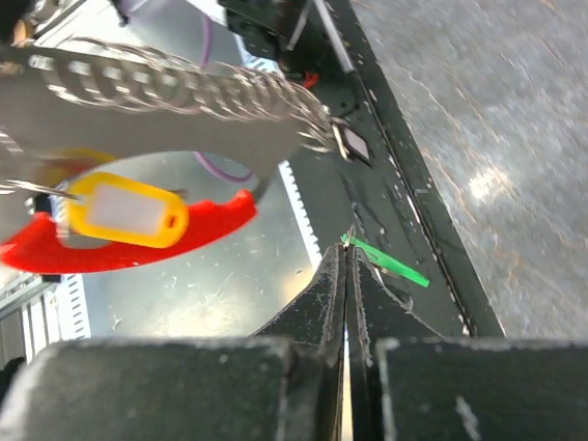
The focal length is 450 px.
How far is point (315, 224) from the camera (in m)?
0.497
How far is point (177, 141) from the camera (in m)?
0.157
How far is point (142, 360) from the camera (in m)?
0.033
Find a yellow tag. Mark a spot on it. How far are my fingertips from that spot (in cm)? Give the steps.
Where the fingertips would meet: at (345, 255), depth ≈ 14.9 cm
Yellow tag: at (129, 212), depth ≈ 15.3 cm
Forward = object depth − fingertip depth = 15.3 − 14.9 = 0.4 cm
Right of the fingertips ≈ -7.5 cm
Down from the fingertips ≈ -1.4 cm
Distance = √(forward² + right² + down²) = √(0.4² + (-7.5)² + (-1.4)²) = 7.6 cm
